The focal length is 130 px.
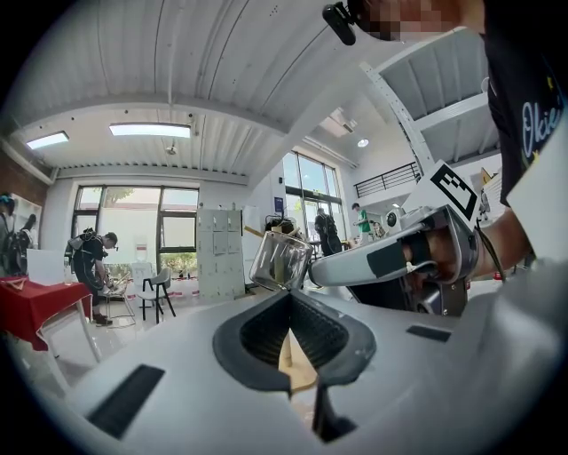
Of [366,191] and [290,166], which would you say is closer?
[290,166]

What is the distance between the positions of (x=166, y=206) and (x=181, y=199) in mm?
404

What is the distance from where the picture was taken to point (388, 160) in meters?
4.948

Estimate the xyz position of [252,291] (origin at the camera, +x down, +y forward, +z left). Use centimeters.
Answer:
(133.5, 241.8, 67.1)

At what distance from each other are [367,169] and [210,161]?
684.3cm

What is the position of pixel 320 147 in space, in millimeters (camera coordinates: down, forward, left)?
(-3321, 5329, -1488)

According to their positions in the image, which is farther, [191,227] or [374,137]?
[374,137]

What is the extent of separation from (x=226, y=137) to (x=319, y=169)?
15.986 ft

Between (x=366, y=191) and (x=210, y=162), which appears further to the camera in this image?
(x=366, y=191)

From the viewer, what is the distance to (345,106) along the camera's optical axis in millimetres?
3557

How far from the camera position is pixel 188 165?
2.516 metres

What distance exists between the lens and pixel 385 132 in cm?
463.5

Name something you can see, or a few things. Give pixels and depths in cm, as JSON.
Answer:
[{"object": "cup", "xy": [280, 259], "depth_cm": 11.4}]

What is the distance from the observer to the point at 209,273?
7.432ft

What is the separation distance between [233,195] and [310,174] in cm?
352.2

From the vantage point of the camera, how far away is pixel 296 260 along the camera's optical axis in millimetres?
116

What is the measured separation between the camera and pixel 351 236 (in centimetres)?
590.9

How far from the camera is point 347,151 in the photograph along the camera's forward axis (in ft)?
20.133
